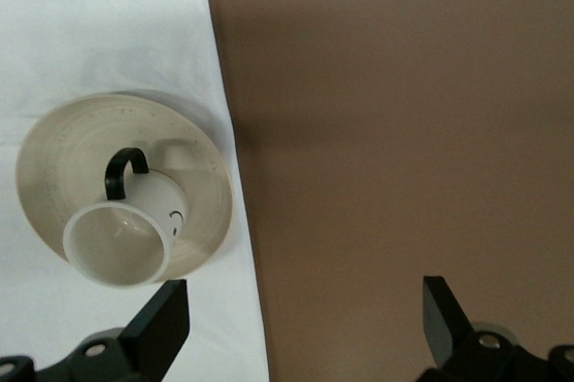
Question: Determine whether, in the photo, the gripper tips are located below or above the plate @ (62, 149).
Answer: In the photo, the gripper tips are below the plate @ (62, 149).

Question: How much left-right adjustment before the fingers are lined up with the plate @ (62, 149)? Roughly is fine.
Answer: For the plate @ (62, 149): 0.27 m to the left.

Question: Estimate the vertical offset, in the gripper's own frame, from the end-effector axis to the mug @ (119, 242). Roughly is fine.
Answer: The up/down move of the end effector in its own frame that lines it up with the mug @ (119, 242) is 0.09 m down.

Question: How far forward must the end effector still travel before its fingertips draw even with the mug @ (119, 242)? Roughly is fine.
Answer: Something like 0.27 m.

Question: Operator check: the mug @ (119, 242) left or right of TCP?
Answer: My answer: left.

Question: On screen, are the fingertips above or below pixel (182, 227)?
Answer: The fingertips appear below pixel (182, 227) in the picture.

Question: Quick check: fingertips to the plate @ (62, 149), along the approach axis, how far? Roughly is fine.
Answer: 0.26 m along the approach axis.

